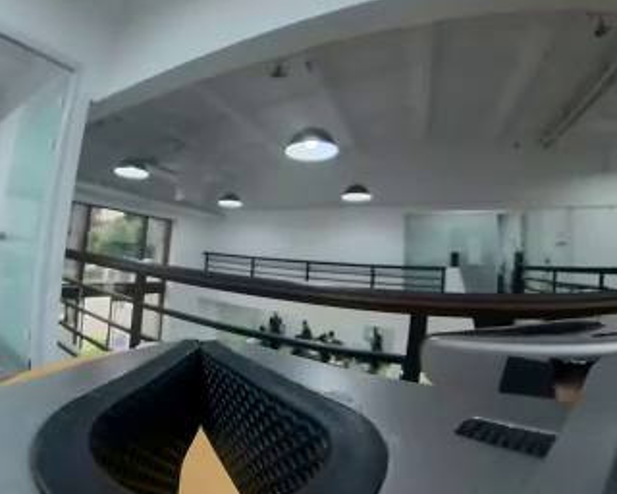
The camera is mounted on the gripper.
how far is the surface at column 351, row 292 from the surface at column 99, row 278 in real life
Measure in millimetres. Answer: My estimate is 5425 mm.
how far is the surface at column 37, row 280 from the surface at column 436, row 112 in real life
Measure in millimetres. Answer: My estimate is 5729 mm.
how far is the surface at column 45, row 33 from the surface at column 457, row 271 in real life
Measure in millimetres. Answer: My estimate is 6960 mm.
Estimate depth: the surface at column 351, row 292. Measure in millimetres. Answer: I'd estimate 1112 mm.
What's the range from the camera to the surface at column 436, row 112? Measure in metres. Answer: 4.780 m.
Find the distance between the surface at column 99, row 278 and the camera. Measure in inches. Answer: The camera is 183.5 in from the surface at column 99, row 278.
